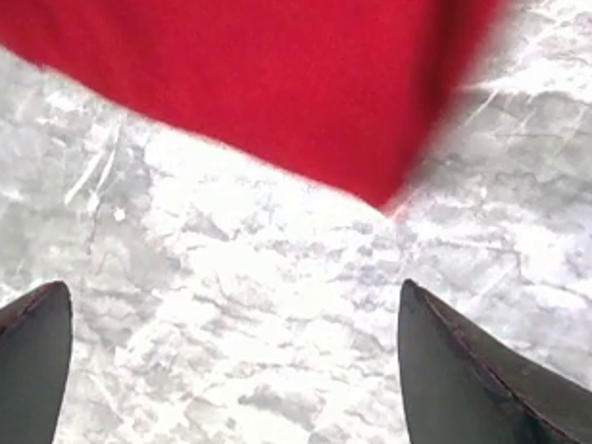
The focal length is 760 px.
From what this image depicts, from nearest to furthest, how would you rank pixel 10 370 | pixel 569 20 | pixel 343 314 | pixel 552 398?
pixel 552 398, pixel 10 370, pixel 569 20, pixel 343 314

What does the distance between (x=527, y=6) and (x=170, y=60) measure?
0.332ft

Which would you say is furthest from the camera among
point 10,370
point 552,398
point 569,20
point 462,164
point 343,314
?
point 343,314

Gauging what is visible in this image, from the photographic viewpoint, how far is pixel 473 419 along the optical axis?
9.6 cm

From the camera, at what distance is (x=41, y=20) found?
239mm

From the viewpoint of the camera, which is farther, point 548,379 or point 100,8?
point 100,8

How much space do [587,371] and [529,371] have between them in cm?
12.5

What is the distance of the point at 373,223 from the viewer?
0.22 metres

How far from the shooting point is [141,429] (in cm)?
28.8

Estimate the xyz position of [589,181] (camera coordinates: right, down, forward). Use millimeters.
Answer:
(75, -10, 197)

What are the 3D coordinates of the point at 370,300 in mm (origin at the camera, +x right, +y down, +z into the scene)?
(22, 24, 232)

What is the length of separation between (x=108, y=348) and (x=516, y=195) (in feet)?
0.52

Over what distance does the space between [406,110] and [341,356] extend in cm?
8.4

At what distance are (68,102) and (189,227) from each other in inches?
2.37

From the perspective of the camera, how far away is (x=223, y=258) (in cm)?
24.9

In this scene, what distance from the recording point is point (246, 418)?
0.871 feet

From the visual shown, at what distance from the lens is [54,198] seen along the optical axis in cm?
26.9

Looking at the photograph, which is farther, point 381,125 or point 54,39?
point 54,39

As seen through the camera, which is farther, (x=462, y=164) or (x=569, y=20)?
(x=462, y=164)

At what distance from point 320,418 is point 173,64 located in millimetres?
124

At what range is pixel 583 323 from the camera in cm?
20.9

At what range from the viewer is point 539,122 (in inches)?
7.78

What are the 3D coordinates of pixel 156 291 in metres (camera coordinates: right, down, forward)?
(-0.049, 0.024, 0.264)
